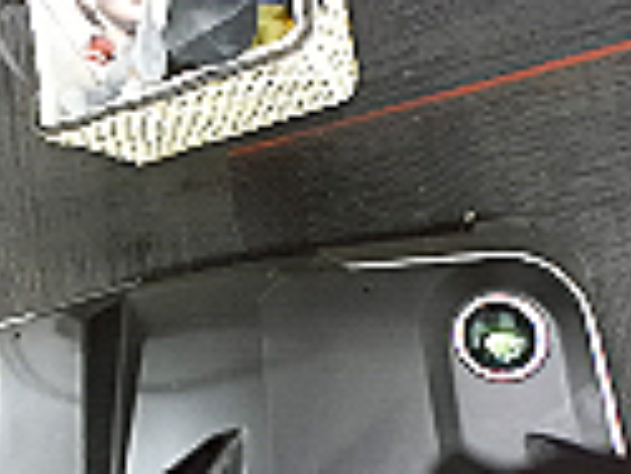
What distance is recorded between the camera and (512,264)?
0.938 feet

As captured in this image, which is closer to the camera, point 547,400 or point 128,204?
point 547,400

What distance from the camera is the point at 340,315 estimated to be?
1.073ft

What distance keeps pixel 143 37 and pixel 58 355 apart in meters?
0.355

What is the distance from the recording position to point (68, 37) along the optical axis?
617mm

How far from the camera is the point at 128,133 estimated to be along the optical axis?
598 millimetres

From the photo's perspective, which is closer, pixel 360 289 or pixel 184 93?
pixel 360 289

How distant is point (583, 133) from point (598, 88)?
5.3cm

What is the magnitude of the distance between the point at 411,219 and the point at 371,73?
207 mm

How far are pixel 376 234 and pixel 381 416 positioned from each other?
0.317 meters

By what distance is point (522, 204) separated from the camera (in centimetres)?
53.3

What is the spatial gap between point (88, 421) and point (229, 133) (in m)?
0.418

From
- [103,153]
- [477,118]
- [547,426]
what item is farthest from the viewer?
[103,153]

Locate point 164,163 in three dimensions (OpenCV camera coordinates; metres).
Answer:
(-0.246, -0.119, 0.717)

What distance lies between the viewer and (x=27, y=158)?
825 millimetres

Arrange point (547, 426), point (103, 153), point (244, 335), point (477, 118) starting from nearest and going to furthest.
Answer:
point (547, 426)
point (244, 335)
point (477, 118)
point (103, 153)

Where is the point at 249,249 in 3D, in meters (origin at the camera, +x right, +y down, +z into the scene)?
(-0.098, 0.019, 0.662)

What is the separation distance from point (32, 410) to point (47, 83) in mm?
409

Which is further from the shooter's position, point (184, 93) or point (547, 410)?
point (184, 93)

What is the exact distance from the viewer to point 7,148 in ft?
2.770

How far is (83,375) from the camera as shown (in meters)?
0.413

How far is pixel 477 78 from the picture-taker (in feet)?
1.814

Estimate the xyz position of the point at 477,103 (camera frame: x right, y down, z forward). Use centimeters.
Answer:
(20.2, -16.8, 55.3)
